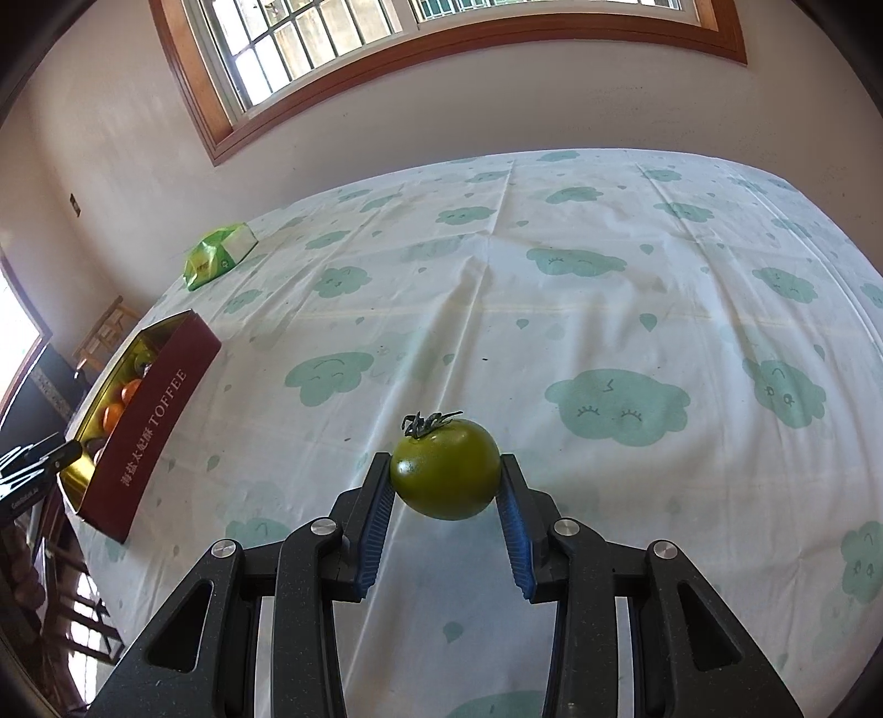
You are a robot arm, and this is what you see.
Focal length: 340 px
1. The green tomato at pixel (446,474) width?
0.04 meters
